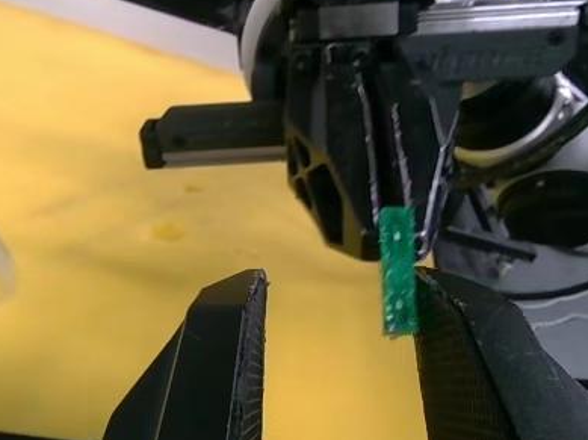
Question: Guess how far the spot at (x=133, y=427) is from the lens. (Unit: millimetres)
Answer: 63 millimetres or so.

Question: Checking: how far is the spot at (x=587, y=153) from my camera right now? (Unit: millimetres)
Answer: About 300 millimetres.

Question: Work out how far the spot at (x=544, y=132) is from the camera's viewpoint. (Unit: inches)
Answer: The depth is 11.6 inches.

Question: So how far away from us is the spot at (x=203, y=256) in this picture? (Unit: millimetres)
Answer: 321 millimetres, roughly.

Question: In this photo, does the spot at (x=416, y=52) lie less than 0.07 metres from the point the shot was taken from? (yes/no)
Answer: No.

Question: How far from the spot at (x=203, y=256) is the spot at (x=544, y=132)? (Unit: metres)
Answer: Roughly 0.185 metres.

